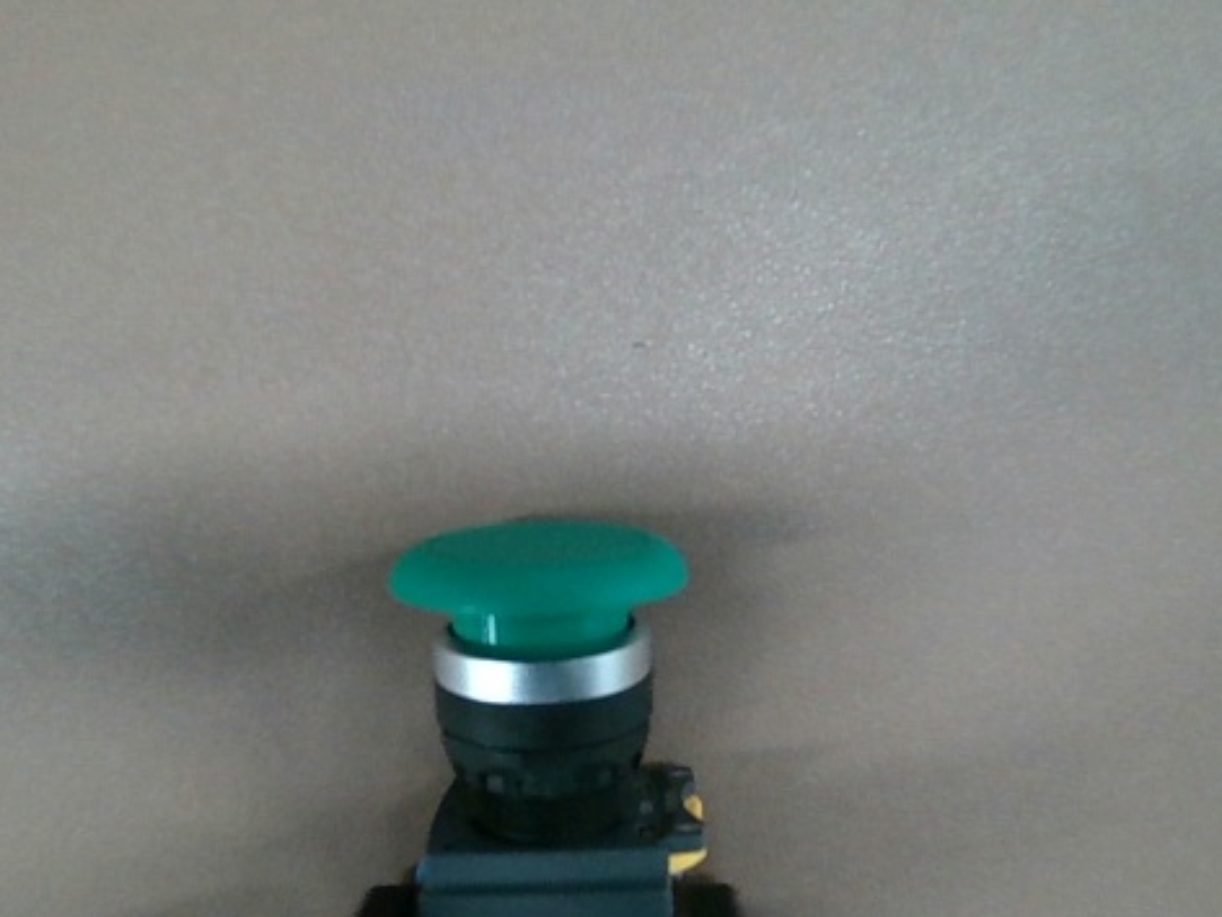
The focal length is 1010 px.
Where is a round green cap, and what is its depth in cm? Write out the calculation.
Position in the image: (534, 591)
Endpoints: (392, 590), (679, 590)
Span in pixels = 679 - 392 = 287 px
True span ~ 3.9 cm
Depth = focal length * true span / span in pixels = 1010 * 3.9 / 287 = 13.7 cm
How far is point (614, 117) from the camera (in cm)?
14.3
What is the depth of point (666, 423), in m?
0.15
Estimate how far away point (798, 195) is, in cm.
14.5
